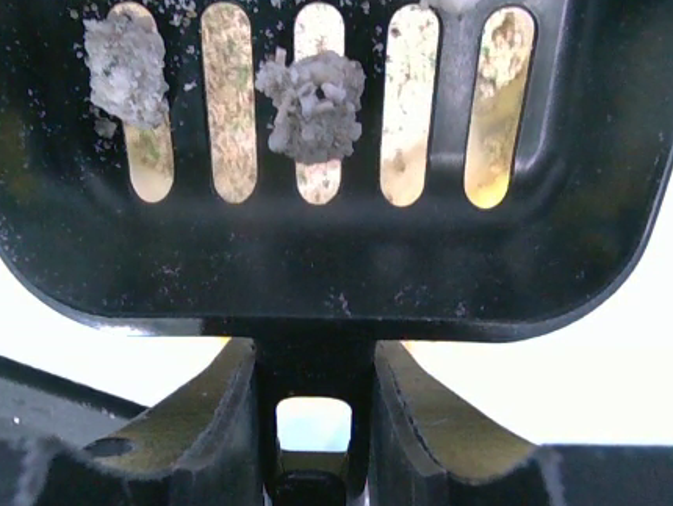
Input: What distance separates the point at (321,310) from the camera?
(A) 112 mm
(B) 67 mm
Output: A
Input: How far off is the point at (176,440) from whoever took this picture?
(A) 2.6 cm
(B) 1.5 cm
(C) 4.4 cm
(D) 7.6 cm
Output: D
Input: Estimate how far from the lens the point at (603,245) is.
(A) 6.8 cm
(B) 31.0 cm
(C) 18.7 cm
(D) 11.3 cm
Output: D
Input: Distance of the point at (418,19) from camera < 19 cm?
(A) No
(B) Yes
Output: B
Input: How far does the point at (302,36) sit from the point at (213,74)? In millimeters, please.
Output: 18 mm
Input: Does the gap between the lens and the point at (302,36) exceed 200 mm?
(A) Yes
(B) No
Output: B
